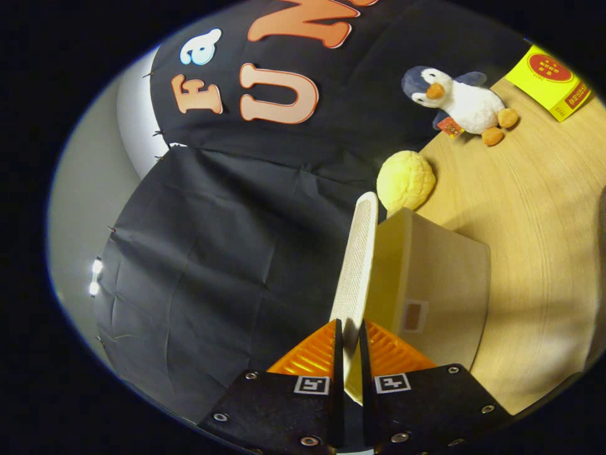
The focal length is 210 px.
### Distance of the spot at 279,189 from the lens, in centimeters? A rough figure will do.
It's about 99 centimeters away.

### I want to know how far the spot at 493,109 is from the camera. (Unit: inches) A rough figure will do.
Close to 7 inches.

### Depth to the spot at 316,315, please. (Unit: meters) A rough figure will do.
The spot at 316,315 sits about 0.75 meters away.

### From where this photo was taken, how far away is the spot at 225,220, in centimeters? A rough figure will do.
Roughly 91 centimeters from the viewpoint.

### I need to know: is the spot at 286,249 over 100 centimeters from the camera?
No.

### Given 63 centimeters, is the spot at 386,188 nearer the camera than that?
Yes.

